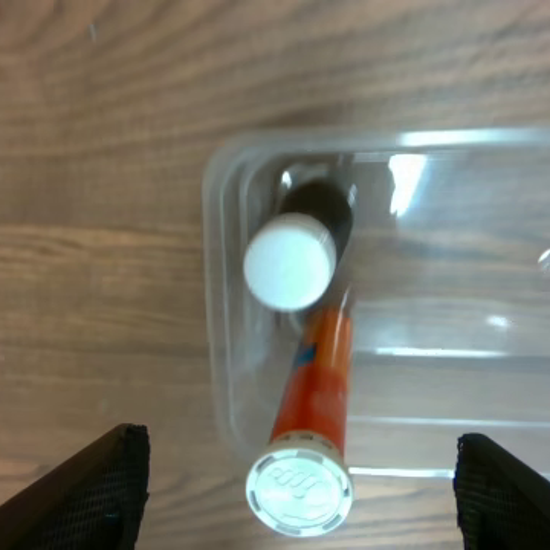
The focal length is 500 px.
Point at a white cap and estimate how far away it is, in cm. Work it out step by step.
Position in the image: (289, 260)
Opposite edges: (256, 297), (325, 228)
Apparent size = √((325 - 256)² + (297 - 228)²) = 98 px
Real size ≈ 3.2 cm
Distance = focal length · real size / apparent size = 500 · 3.2 / 98 = 16.3 cm
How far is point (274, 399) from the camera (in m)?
0.30
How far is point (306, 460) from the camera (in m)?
0.15
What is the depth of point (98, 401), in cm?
31.5
